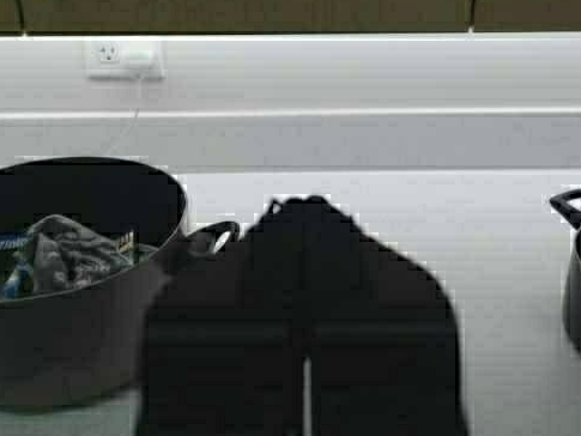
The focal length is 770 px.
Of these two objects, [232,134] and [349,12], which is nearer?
[349,12]

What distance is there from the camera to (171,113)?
39.54 inches

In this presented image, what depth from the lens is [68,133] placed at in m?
1.013

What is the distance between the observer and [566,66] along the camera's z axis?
0.966 meters

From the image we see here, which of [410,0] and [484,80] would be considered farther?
[484,80]

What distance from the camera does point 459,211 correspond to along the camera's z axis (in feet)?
3.157

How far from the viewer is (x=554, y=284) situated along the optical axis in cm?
82.6

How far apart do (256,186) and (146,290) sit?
1.232 feet

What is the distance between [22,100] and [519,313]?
0.663m

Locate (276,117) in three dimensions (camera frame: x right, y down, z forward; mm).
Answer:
(-19, -131, 1004)

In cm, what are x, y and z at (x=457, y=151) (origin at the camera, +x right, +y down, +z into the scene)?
(22.4, -9.0, 102.6)

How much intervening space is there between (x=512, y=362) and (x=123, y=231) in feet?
1.354

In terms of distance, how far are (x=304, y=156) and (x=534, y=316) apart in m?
0.389

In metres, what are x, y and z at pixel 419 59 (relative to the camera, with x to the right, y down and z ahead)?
(0.164, -0.202, 0.964)

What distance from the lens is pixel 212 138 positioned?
3.342 ft

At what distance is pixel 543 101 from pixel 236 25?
51.5 cm

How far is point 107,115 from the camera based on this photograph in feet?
3.286

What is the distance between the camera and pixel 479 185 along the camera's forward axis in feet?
3.346

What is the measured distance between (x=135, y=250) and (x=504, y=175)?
1.713 feet

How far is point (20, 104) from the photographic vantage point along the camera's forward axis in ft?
3.276
